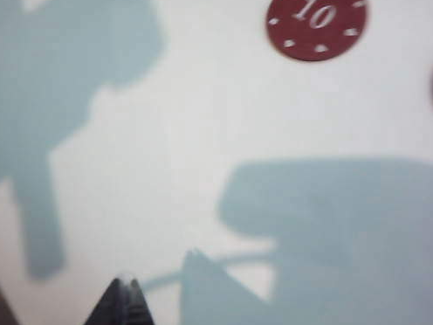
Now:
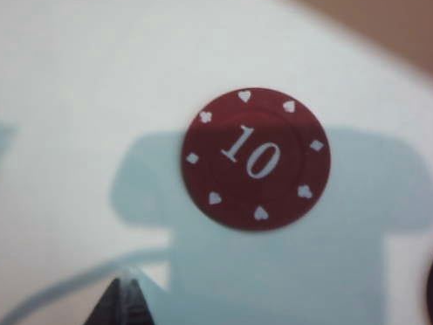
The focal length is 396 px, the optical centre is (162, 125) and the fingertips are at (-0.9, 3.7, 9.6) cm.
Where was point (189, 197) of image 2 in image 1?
[271, 45]
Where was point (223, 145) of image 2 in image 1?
[294, 11]
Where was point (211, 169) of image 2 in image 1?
[286, 26]
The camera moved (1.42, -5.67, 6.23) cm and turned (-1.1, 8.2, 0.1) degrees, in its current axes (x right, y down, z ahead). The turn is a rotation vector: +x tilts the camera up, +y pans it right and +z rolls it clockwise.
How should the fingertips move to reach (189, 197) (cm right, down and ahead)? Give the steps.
Same point in image 1: (271, 45)
Lens distortion: small
Corrected for the turn = (271, 45) rotated by (1.1, -8.2, -0.1) degrees = (212, 39)
Parallax in y = 39 - 197 = -158 px
Pixels from centre = 39 - 125 = -86 px
Depth = (focal length * move down - pixels from centre * move ahead) / parallax = (396 * (-5.67) - (-86) * 6.23) / (-158) = (-2245.32 - (-535.78)) / (-158) = -1709.54 / (-158) = 10.8 cm
Right of the camera = (x - centre x) * depth / focal length = (189 - 162) * 10.8 / 396 = 0.7 cm
Down from the camera = (y - centre y) * depth / focal length = (197 - 125) * 10.8 / 396 = 2.0 cm
From the fingertips = (right, down, depth) - fingertips = (0.7, 2.0, 10.8) - (-0.9, 3.7, 9.6) = (1.6, -1.7, 1.2) cm
Between the fingers? no
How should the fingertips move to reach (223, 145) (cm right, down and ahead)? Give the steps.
Same point in image 1: (294, 11)
Lens distortion: small
Corrected for the turn = (294, 11) rotated by (1.1, -8.2, -0.1) degrees = (234, 7)
Parallax in y = 7 - 145 = -138 px
Pixels from centre = 7 - 125 = -118 px
Depth = (focal length * move down - pixels from centre * move ahead) / parallax = (396 * (-5.67) - (-118) * 6.23) / (-138) = (-2245.32 - (-735.14)) / (-138) = -1510.18 / (-138) = 10.9 cm
Right of the camera = (x - centre x) * depth / focal length = (223 - 162) * 10.9 / 396 = 1.7 cm
Down from the camera = (y - centre y) * depth / focal length = (145 - 125) * 10.9 / 396 = 0.6 cm
From the fingertips = (right, down, depth) - fingertips = (1.7, 0.6, 10.9) - (-0.9, 3.7, 9.6) = (2.6, -3.1, 1.3) cm
Between the fingers? no
